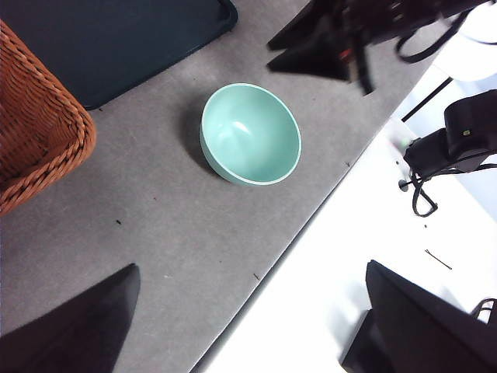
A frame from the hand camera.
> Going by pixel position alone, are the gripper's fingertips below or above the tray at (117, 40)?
The gripper's fingertips appear below the tray at (117, 40) in the photo.
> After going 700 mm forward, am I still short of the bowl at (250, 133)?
no
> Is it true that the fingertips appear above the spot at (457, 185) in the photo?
No.
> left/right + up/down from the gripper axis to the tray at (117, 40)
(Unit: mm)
It's 157 mm left and 86 mm up.
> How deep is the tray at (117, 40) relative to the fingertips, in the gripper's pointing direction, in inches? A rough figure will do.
Approximately 13 in.
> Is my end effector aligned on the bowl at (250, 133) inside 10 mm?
no
